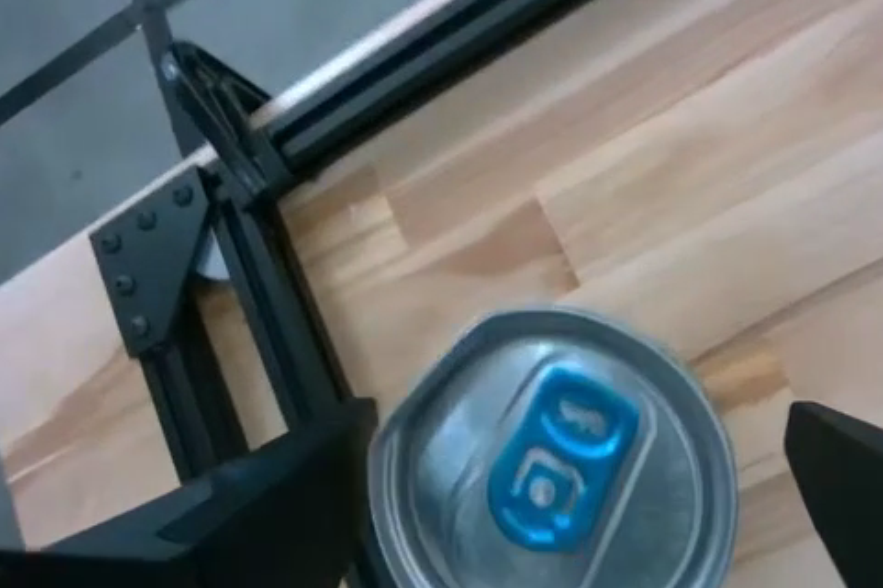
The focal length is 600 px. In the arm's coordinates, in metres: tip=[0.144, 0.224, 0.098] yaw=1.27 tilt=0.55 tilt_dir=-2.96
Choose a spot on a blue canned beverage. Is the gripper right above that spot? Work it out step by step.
Blue canned beverage: pixel (553, 480)
Where the gripper would land: (584, 425)
Offset right in the image: about 0.001 m
Offset up in the image: about -0.007 m
Image right, in the arm's axes = (cos(yaw), sin(yaw)) = (cos(1.27), sin(1.27)) = (0.296, 0.955)
Image up, in the arm's axes = (-sin(yaw), cos(yaw)) = (-0.955, 0.296)
Move = offset right * image right + offset up * image up = 0.001 * (0.296, 0.955) + (-0.007) * (-0.955, 0.296) = (0.007, -0.001) m
New position = tip + move = (0.144, 0.224) + (0.007, -0.001) = (0.151, 0.223) m
Length of the move = sqrt(0.007^2 + (-0.001)^2) = 0.007 m
Lined up (within 0.02 m)? 0.007 < 0.02, so yes
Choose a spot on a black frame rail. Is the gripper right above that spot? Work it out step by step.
Black frame rail: pixel (268, 300)
Where the gripper would land: (584, 425)
Offset right in the image: about -0.142 m
Offset up in the image: about 0.043 m
Image right, in the arm's axes = (cos(yaw), sin(yaw)) = (cos(1.27), sin(1.27)) = (0.296, 0.955)
Image up, in the arm's axes = (-sin(yaw), cos(yaw)) = (-0.955, 0.296)
Move = offset right * image right + offset up * image up = -0.142 * (0.296, 0.955) + 0.043 * (-0.955, 0.296) = (-0.083, -0.123) m
New position = tip + move = (0.144, 0.224) + (-0.083, -0.123) = (0.061, 0.101) m
Length of the move = sqrt((-0.083)^2 + (-0.123)^2) = 0.148 m
Lined up (within 0.02 m)? 0.148 >= 0.02, so no
